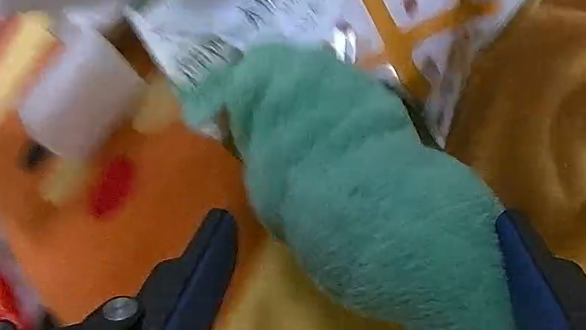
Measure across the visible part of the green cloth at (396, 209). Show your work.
Actual size ≈ 4.9 cm
Endpoints: (319, 287), (450, 156)
Size in the image = √((450 − 319)² + (287 − 156)²) = 185 px
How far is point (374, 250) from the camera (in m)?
0.10
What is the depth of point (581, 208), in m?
0.13
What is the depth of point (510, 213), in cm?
10.6
